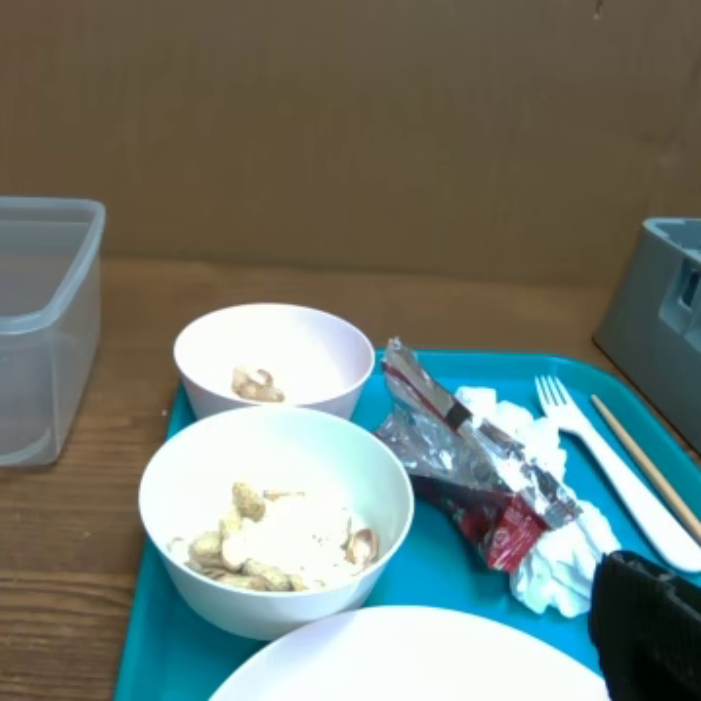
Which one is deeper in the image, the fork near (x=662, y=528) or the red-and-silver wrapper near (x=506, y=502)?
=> That would be the fork.
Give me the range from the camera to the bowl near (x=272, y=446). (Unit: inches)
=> Maybe 12.9 inches.
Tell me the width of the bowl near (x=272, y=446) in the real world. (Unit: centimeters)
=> About 11.4 centimeters.
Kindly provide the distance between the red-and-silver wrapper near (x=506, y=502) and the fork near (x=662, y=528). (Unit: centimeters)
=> Just about 11.0 centimeters.
